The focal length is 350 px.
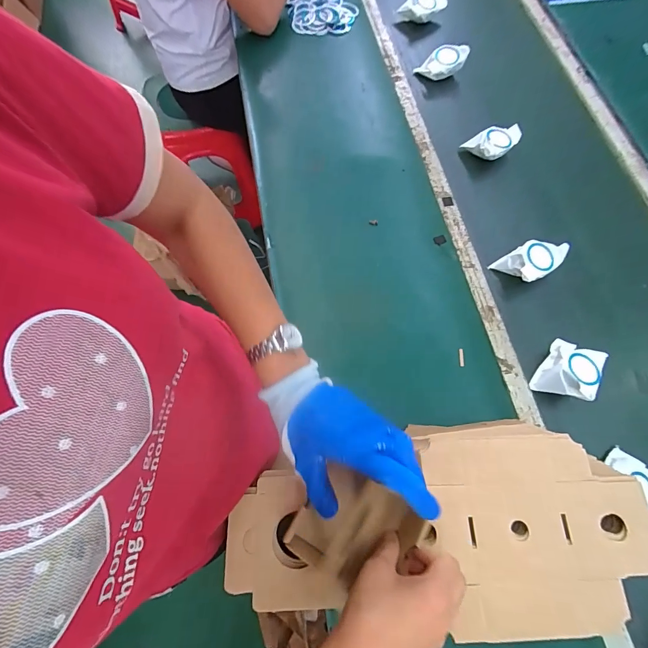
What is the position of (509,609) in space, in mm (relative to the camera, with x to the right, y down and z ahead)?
(189, 291, 360)

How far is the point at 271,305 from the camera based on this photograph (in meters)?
0.36

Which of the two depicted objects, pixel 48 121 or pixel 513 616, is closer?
pixel 48 121

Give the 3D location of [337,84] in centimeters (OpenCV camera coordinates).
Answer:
(3.0, -54.5, 80.5)

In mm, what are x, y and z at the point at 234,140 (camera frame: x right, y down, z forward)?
(-283, -579, 1114)

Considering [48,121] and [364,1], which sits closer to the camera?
[48,121]

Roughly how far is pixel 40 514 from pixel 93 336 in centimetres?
8.4

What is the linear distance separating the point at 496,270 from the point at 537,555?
45.7 centimetres

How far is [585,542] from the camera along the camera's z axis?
0.39 m

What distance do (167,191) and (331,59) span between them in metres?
0.76

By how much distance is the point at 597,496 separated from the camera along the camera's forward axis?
40.3cm

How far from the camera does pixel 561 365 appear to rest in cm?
56.6

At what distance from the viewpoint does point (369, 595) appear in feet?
0.95

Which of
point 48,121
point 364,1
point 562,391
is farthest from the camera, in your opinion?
point 364,1

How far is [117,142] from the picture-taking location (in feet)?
0.80

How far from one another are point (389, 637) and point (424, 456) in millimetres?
176

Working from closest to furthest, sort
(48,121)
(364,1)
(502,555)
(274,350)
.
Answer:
(48,121) < (274,350) < (502,555) < (364,1)

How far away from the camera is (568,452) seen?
1.362 ft

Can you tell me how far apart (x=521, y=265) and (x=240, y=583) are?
0.62m

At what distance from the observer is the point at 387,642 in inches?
10.53

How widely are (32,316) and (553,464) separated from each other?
1.633ft

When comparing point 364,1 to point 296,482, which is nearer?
point 296,482

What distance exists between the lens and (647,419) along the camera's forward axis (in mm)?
677
